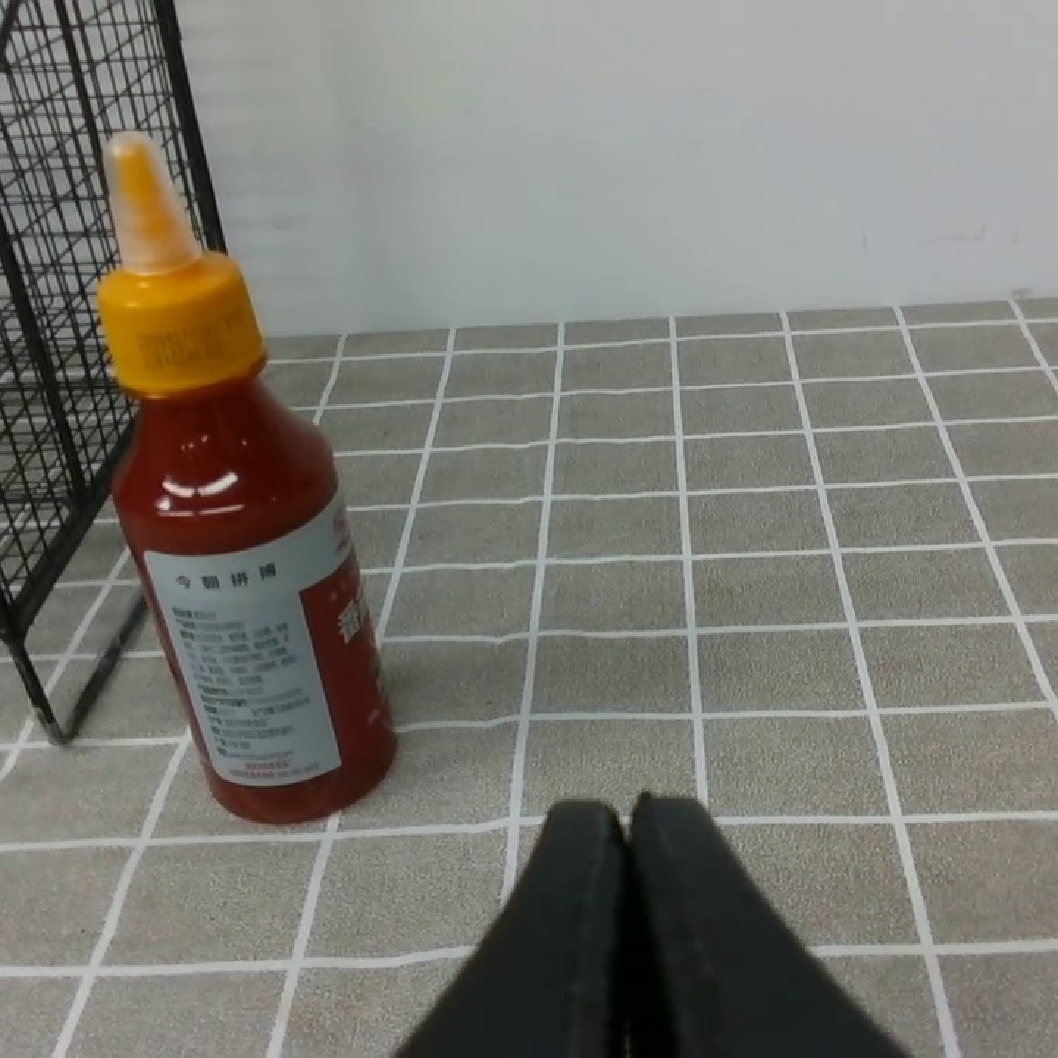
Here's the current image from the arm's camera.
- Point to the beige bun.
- This image doesn't seem to have a beige bun in it.
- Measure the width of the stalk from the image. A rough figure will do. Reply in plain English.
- I can't tell, because I don't see any stalk.
- need width of the red bottle
A rough figure will do. Reply in plain English.
- Somewhere near 51 mm.
